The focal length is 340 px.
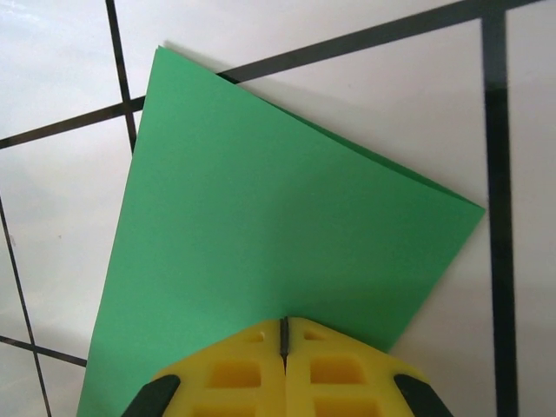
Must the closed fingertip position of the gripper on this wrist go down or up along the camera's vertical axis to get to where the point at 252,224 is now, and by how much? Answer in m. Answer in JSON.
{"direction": "up", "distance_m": 0.031}

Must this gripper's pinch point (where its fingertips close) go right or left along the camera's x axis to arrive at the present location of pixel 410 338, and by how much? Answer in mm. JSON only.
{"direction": "right", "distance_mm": 29}

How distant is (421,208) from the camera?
0.233 feet

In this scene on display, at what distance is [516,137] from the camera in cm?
6.3

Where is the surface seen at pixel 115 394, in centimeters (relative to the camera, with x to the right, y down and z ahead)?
(-6.8, 7.6, 14.2)

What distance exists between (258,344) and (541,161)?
6.6cm

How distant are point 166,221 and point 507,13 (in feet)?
0.32

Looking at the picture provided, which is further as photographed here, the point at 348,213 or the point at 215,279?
the point at 215,279

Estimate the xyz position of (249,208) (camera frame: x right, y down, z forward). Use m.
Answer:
(-0.007, -0.001, 0.091)

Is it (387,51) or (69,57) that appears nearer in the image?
(387,51)

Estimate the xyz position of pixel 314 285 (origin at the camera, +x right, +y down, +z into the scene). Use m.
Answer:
(0.009, 0.018, 0.086)

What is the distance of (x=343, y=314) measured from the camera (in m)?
0.08

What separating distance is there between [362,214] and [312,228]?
0.042 ft

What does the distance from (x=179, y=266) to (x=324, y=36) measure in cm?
7.7

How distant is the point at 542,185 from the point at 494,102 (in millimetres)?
18

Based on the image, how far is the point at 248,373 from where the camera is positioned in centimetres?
7.2

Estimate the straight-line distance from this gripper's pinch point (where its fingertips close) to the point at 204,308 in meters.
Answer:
0.03

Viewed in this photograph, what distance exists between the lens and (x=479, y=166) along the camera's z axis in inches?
2.63

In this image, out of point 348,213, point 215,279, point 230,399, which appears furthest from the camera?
point 215,279

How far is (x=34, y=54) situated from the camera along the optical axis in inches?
5.04

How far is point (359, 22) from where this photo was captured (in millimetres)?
73

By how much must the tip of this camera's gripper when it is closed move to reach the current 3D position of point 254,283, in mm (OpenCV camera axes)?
(-9, -15, 1)

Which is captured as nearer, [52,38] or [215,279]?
[215,279]

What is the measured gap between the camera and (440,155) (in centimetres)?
7.0

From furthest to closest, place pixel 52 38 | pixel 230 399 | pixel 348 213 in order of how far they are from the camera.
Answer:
pixel 52 38, pixel 348 213, pixel 230 399

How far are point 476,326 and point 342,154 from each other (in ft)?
0.15

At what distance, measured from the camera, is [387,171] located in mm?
73
